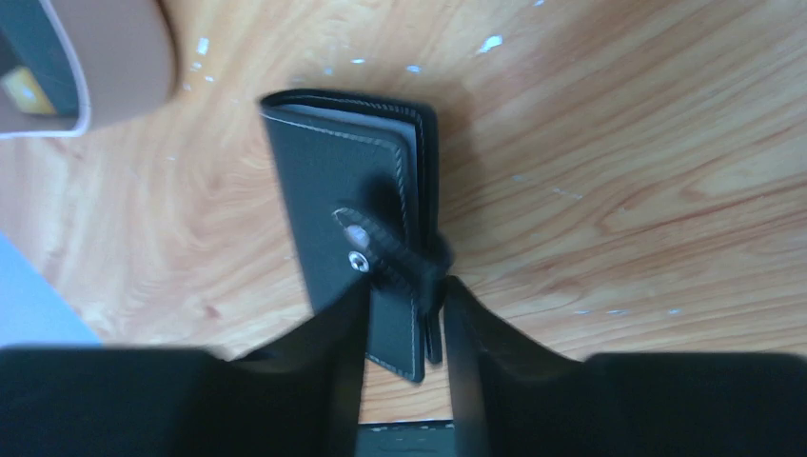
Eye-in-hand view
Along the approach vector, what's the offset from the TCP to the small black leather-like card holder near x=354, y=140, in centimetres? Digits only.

1.4

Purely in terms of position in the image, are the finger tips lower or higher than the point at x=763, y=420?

higher

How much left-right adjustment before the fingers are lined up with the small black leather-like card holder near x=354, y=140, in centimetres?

left: 1.6

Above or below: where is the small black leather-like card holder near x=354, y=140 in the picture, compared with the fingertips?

above

